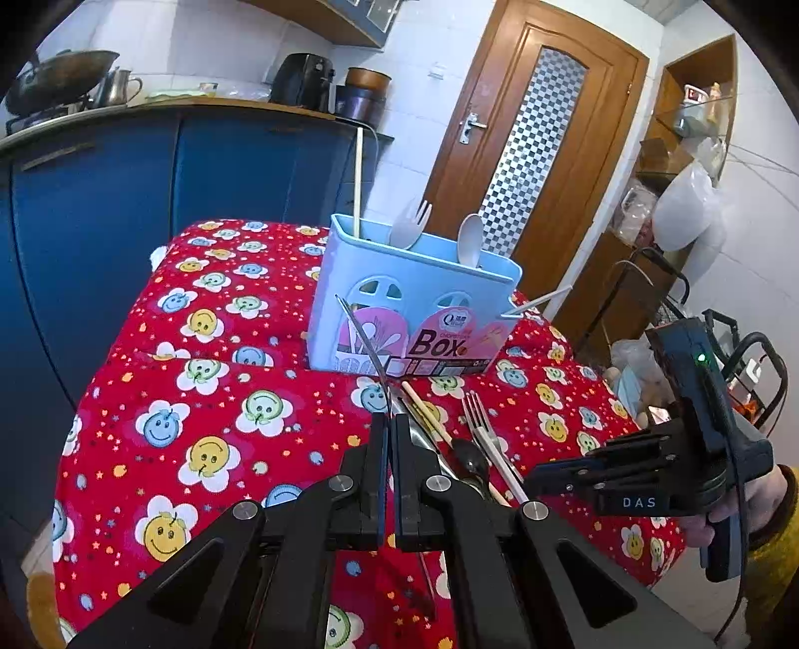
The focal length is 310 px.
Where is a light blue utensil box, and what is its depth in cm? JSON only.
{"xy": [431, 316], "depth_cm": 23.1}
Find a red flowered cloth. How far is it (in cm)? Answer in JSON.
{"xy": [206, 409], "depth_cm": 17.9}
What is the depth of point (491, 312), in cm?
25.7
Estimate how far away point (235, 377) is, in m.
0.207
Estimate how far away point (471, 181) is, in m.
1.374
